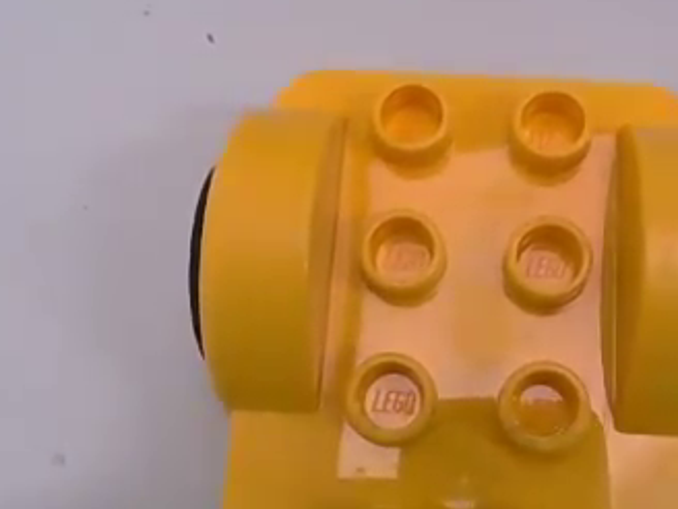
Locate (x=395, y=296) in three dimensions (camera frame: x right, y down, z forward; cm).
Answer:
(0.6, 0.5, 8.6)

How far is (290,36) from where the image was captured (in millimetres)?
125

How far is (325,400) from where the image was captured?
3.38 inches

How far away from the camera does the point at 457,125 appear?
9.3 cm

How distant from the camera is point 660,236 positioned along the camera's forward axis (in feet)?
0.25

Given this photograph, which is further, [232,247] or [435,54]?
[435,54]

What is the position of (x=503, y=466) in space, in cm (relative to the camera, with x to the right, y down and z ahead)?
(1.7, 2.2, 8.1)

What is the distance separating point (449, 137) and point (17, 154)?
0.07 metres

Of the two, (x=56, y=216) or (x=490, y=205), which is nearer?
(x=490, y=205)

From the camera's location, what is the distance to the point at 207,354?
85 mm

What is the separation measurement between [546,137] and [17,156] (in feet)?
0.26

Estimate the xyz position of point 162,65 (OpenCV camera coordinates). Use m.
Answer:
(-0.026, -0.028, 0.126)

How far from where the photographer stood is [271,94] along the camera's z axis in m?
0.12

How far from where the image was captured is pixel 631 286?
77 mm

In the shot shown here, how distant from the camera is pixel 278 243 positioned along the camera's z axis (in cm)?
8.0

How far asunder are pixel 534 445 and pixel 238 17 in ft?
0.27

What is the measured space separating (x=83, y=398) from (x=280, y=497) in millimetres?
41

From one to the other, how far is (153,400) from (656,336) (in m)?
0.07

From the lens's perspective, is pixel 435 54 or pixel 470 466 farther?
pixel 435 54

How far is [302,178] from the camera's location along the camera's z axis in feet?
0.27

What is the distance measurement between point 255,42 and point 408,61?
0.02 meters
